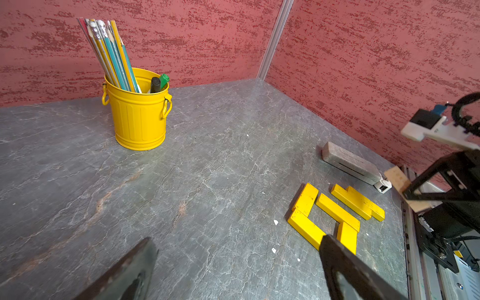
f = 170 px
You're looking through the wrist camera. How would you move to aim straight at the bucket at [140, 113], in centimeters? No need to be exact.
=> 16 left and 1 up
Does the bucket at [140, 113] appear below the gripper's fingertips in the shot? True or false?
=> false
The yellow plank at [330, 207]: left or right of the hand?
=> right
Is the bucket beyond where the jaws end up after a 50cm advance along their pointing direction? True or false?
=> false
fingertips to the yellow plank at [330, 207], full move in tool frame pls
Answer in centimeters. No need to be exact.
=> 20 right, 19 down and 21 forward
